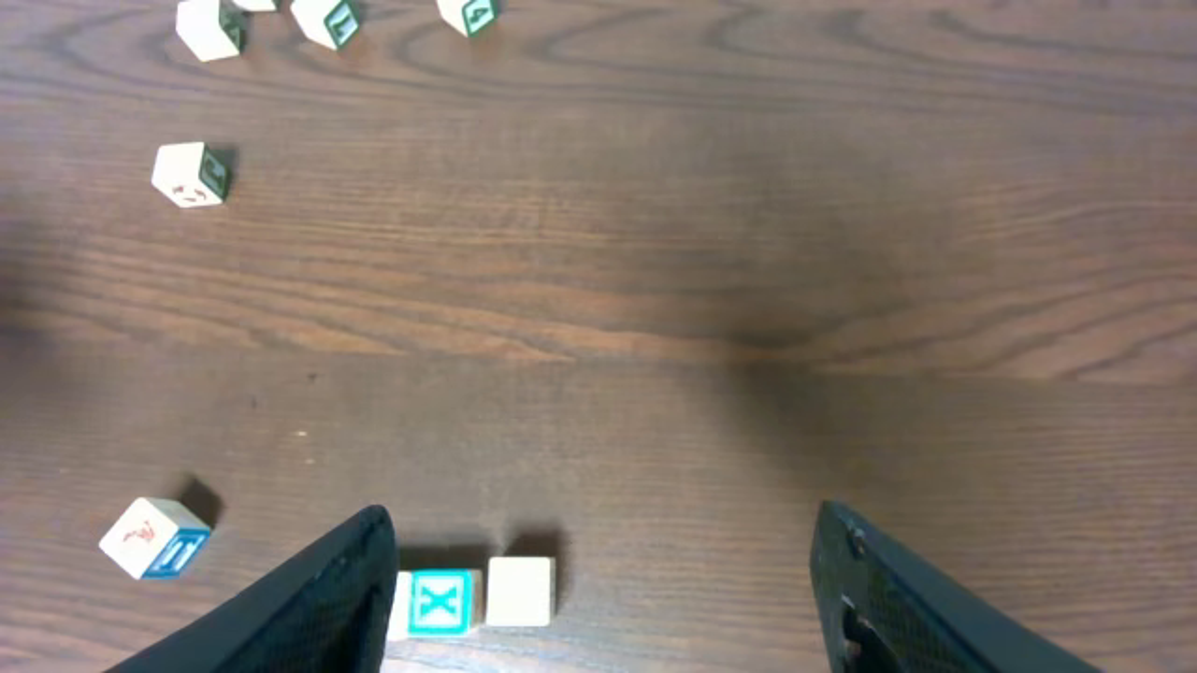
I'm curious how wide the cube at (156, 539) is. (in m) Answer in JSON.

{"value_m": 0.043}

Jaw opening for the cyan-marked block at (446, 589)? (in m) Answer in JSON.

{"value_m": 0.033}

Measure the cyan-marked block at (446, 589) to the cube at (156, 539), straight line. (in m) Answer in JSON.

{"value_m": 0.158}

